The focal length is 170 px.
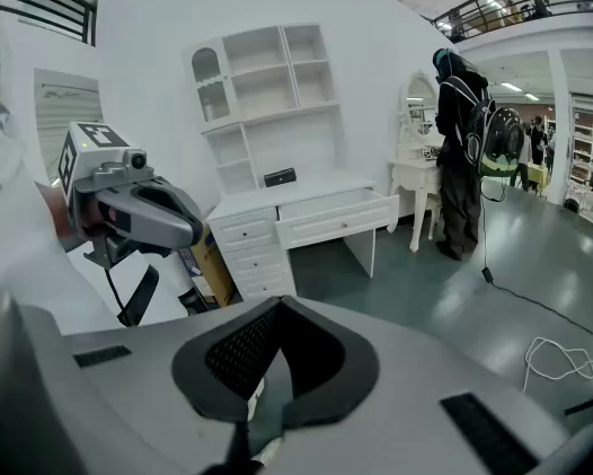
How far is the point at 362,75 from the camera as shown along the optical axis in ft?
3.19

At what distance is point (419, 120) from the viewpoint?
1188 mm

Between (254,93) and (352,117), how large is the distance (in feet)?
2.61

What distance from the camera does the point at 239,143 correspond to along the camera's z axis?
116.3 cm

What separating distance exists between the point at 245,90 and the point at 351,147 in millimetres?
954

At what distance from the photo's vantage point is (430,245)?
1.38 m

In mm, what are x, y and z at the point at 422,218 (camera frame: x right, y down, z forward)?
(1019, -134, 1218)

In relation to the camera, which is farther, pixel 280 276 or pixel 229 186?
pixel 229 186

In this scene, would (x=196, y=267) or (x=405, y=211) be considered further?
(x=405, y=211)

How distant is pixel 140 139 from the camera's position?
101.9 cm

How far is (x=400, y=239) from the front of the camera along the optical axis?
1542 millimetres

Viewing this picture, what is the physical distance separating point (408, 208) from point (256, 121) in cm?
162.3

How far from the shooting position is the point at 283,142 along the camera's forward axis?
3.976ft

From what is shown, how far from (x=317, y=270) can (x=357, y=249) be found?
1.242 ft

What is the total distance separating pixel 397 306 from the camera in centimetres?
101.4

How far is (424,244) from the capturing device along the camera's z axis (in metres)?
1.41

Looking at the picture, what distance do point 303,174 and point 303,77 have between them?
0.78m

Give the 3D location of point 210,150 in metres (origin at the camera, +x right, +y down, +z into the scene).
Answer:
(-0.582, -0.583, 0.975)

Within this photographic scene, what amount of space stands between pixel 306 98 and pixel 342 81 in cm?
32.1

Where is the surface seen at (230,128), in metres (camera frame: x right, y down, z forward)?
(-0.465, -0.777, 1.011)

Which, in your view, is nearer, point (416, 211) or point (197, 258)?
point (197, 258)
